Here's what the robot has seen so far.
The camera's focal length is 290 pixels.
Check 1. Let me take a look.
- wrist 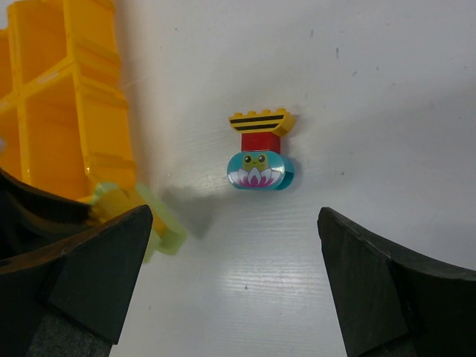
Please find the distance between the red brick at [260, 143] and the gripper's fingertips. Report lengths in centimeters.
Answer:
approx. 15.3 centimetres
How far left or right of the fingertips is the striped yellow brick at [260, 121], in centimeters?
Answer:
2.1 centimetres to the right
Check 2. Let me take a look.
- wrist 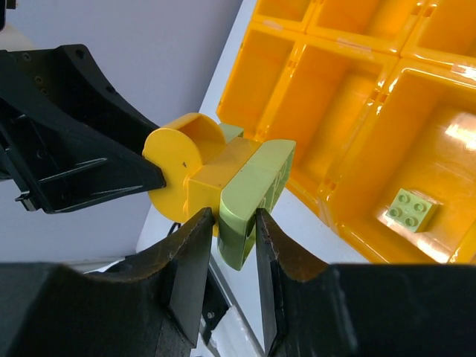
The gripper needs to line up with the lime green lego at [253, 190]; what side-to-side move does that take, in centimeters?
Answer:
1.0 centimetres to the right
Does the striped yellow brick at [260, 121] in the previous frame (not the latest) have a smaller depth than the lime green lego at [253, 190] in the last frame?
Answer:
nope
